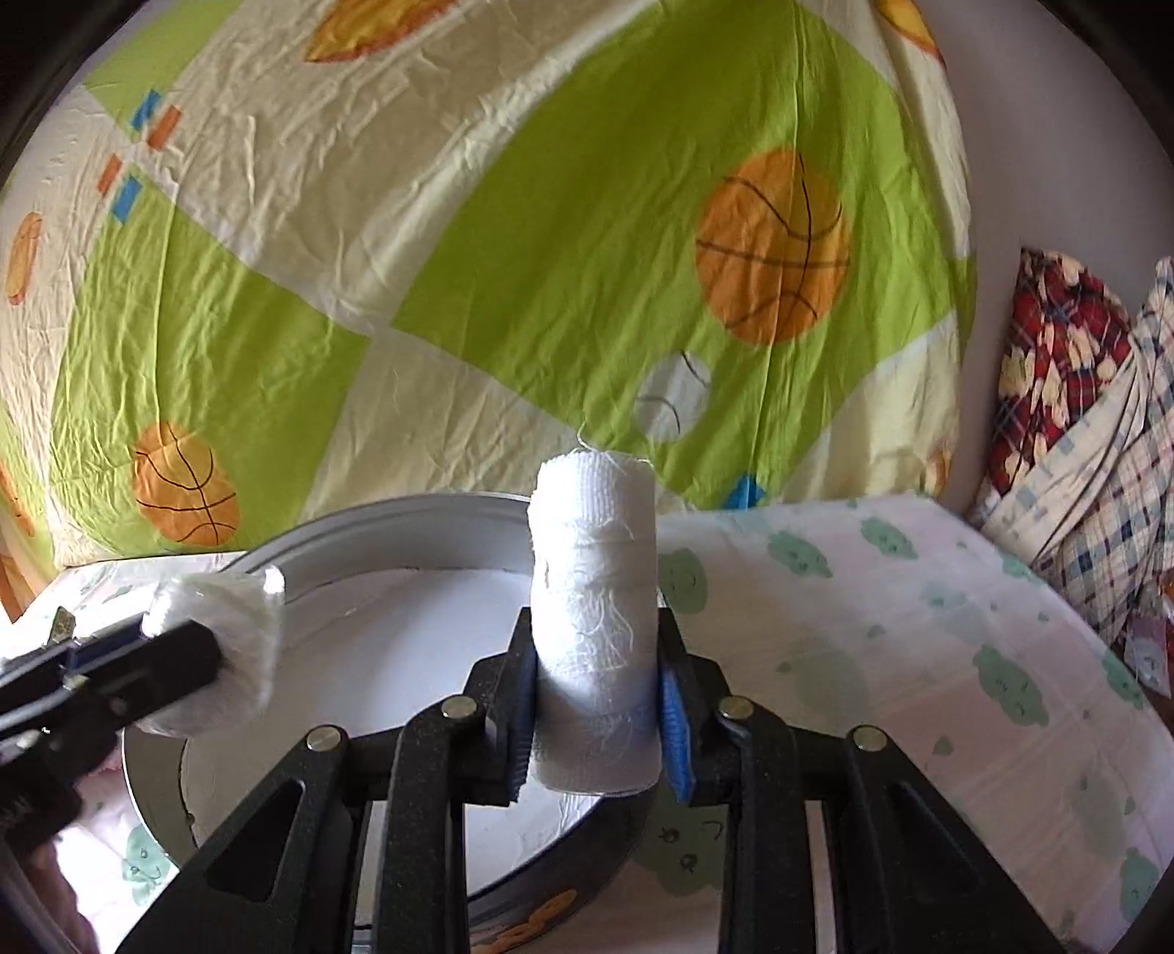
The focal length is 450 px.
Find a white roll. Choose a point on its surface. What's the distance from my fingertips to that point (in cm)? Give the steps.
Where the fingertips would meet: pixel (595, 629), depth: about 12.9 cm
White roll: pixel (593, 514), depth: about 9.7 cm
Ahead = object depth - fingertip depth = 9.7 - 12.9 = -3.2 cm
Right of the fingertips: about -0.1 cm
Down from the fingertips: about -3.5 cm
Straight-line distance = sqrt(ahead^2 + right^2 + down^2) = sqrt((-3.2)^2 + (-0.1)^2 + (-3.5)^2) = 4.7 cm
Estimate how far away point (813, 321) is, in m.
0.310
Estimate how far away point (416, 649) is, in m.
0.244
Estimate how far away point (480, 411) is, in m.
0.336
